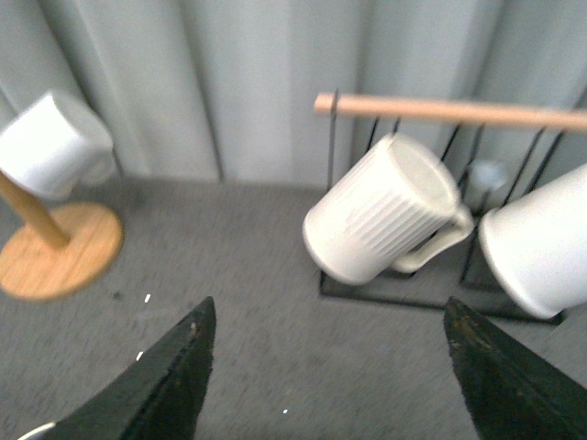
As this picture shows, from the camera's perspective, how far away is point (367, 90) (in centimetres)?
38.4

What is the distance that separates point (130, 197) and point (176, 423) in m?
0.443

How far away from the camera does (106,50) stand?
0.352 meters

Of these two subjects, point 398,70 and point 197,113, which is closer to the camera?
point 398,70

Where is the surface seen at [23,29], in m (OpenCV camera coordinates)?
(-0.265, -0.191, 0.355)

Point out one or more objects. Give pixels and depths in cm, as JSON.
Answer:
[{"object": "unlettered white ribbed mug", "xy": [381, 221], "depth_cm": 25.2}]

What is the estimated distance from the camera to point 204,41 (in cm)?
36.5

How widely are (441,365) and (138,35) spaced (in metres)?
0.406

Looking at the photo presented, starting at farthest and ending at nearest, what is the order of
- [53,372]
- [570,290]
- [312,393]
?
[53,372] > [312,393] > [570,290]

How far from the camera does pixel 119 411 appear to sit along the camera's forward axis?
6.0 cm

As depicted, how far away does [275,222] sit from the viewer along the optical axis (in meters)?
0.429

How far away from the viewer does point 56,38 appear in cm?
38.7

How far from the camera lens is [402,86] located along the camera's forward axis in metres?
0.374

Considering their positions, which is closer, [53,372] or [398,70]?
[53,372]

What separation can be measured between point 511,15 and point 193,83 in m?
0.319

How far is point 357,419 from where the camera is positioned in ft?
0.941

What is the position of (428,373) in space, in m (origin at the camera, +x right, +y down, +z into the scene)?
(0.114, 0.127, 0.307)

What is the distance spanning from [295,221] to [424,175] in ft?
0.638
